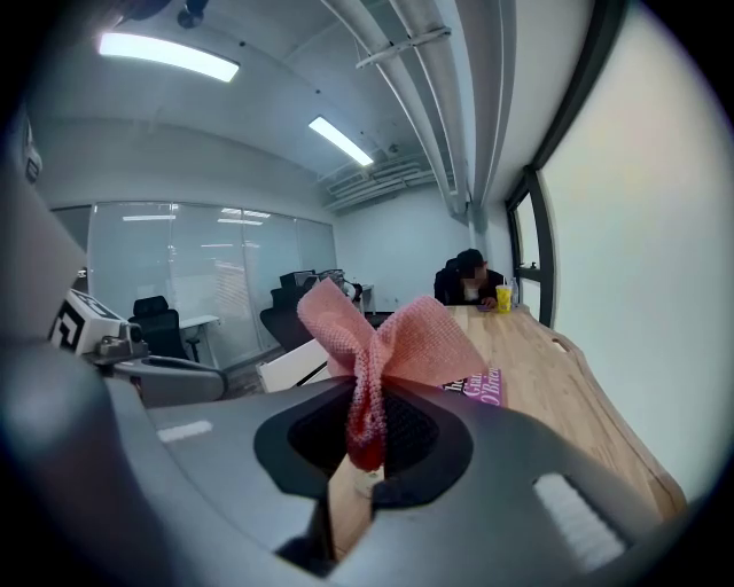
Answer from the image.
Could you check which is nearer to the camera, pixel (498, 295) or pixel (252, 354)? Answer in a sentence.
Answer:
Pixel (498, 295) is closer.
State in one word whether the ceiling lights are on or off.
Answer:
On
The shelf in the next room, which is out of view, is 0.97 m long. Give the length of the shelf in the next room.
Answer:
The shelf in the next room is 0.97 m long.
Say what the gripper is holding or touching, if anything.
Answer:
The gripper is holding a pink textured cloth.
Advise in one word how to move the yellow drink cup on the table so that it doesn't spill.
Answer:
Slowly
What's the distance from my viewpoint to pixel (329, 154)? Answer in a sentence.
Answer:
Pixel (329, 154) sits about 2.65 metres away.
Work out how far the cloth near (377, 338) is from the camera's viewpoint. Answer in a sentence.
Answer:
That's 0.10 metres.
